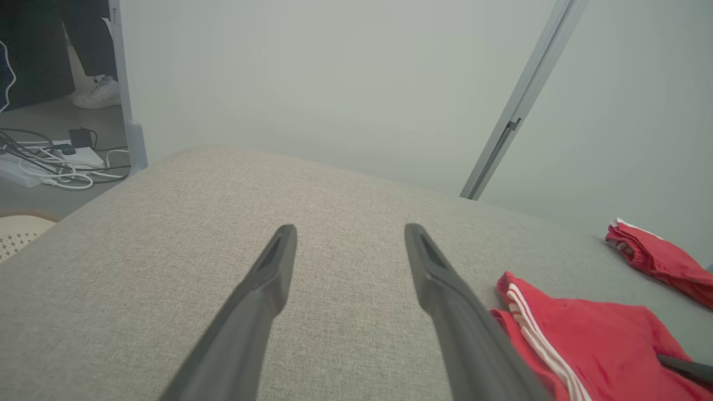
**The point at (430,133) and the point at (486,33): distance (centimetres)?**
25.6 centimetres

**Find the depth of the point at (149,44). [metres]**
0.654 metres

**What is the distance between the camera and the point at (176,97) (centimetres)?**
72.2 centimetres

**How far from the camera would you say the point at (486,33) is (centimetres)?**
61.3 centimetres

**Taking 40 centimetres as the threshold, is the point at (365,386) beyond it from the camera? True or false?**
False

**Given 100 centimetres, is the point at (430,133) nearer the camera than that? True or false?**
True

